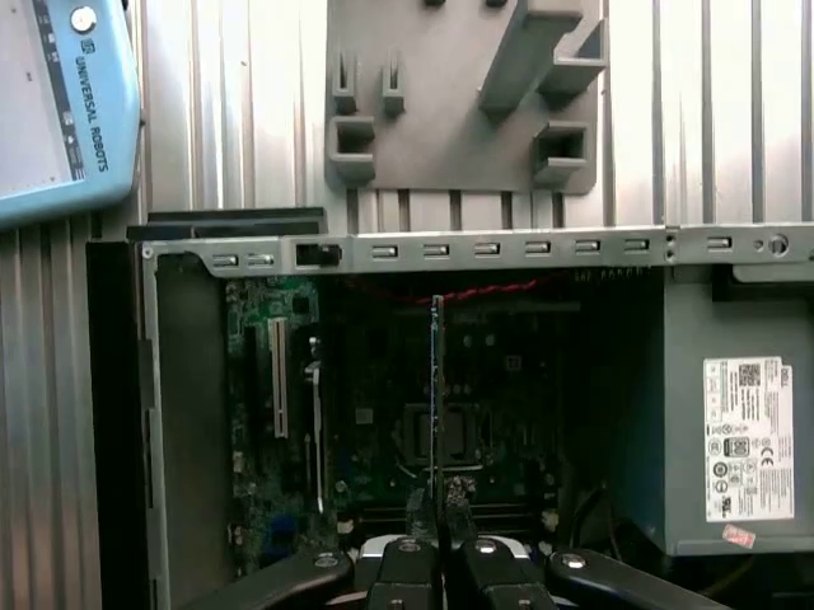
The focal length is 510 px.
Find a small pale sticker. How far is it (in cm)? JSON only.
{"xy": [747, 390], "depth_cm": 23.6}
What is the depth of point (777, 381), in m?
0.236
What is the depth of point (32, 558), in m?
0.380
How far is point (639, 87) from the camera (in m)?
0.386
